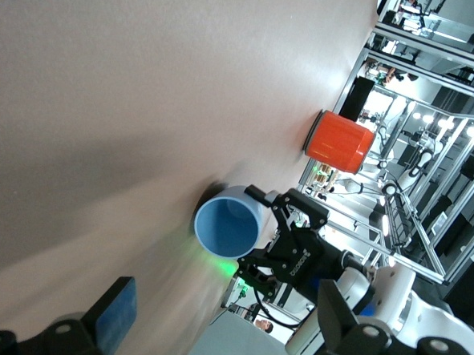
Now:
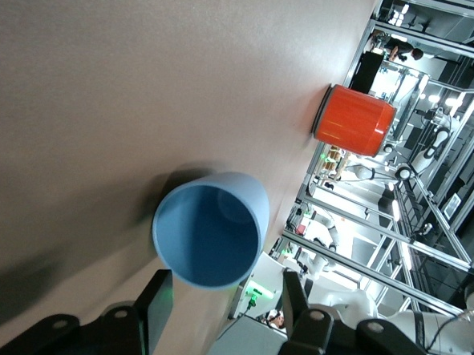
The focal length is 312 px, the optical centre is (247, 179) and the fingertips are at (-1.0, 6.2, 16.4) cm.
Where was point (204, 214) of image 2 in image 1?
[219, 214]
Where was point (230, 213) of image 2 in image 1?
[237, 212]
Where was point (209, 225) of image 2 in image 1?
[224, 219]
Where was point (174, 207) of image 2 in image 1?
[204, 212]
